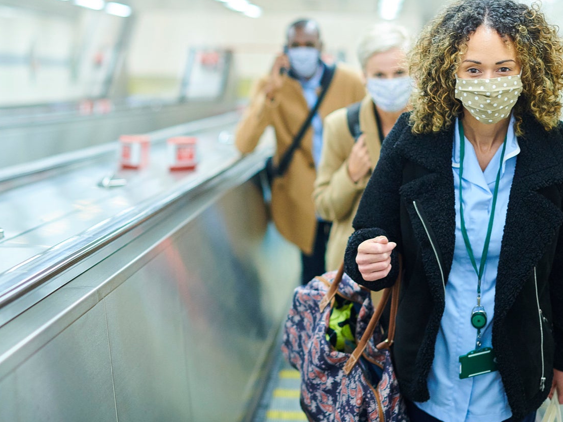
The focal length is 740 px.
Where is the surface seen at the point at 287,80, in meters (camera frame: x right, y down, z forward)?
(0.03, -0.71, 3.97)

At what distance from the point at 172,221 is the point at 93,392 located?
120cm

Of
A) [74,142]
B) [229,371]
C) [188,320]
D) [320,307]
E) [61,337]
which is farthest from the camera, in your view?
[74,142]

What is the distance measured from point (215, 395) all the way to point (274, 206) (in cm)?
136

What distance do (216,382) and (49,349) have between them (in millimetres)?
1636

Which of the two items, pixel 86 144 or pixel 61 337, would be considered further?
pixel 86 144

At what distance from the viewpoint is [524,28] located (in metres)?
1.82

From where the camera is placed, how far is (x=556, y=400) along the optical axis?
7.16ft

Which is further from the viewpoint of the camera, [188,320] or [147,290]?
[188,320]

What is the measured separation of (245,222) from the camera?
167 inches

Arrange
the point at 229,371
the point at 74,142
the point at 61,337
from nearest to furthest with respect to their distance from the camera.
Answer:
the point at 61,337 → the point at 229,371 → the point at 74,142

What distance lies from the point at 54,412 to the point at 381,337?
3.21ft

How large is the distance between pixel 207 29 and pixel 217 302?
699 inches

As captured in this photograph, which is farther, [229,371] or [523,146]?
[229,371]

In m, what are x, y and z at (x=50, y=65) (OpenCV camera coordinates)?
(-5.16, -3.26, 16.07)

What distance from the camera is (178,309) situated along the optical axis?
8.86 feet

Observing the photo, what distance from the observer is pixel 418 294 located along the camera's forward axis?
1969 mm

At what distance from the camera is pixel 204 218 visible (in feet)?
10.9

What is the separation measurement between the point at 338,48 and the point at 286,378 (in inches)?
637

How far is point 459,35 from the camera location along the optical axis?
1.86 m

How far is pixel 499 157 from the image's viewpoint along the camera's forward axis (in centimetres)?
192

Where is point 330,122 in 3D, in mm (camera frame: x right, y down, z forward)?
(206, -370, 3097)

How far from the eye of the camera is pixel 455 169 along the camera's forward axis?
193 centimetres
